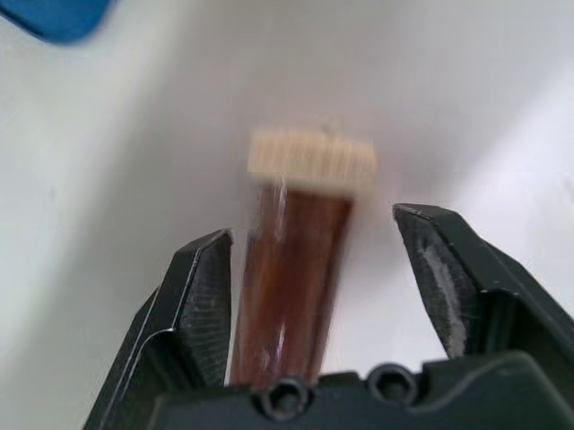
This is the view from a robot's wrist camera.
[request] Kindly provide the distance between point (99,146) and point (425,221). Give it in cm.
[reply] 10.1
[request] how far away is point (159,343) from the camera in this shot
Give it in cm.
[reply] 6.4
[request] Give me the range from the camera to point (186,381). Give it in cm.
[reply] 6.8
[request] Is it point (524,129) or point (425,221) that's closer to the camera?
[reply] point (425,221)
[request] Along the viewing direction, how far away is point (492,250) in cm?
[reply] 7.0
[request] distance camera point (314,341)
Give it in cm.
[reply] 10.1
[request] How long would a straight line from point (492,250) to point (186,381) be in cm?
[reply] 6.5
